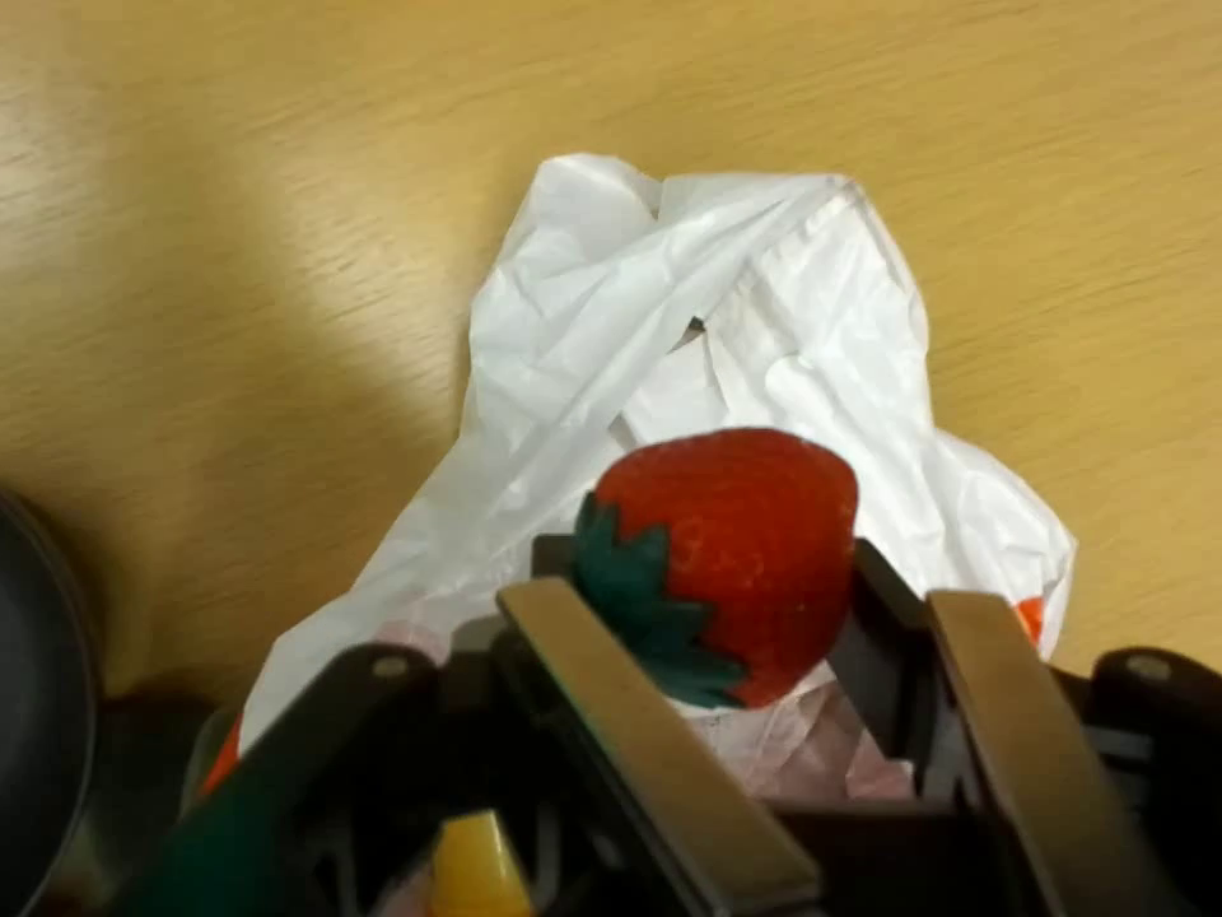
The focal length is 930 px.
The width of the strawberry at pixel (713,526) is 4.5 centimetres.
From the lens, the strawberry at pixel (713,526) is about 14.4 centimetres away.
